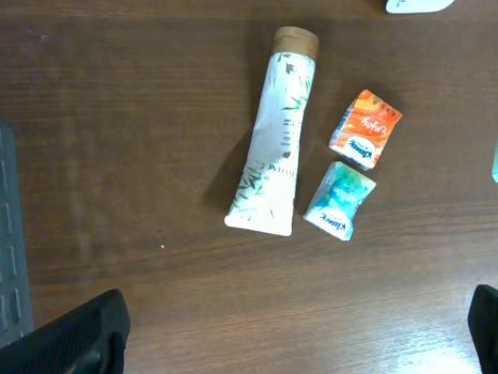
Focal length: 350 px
<question>After exchanging the two side halves of this picture, would the right half contain the packet at pixel 344,189?</question>
<answer>no</answer>
<question>Suppose the lens faces south horizontally: is the packet at pixel 344,189 more to the west or east of the image centre?</question>
<answer>west</answer>
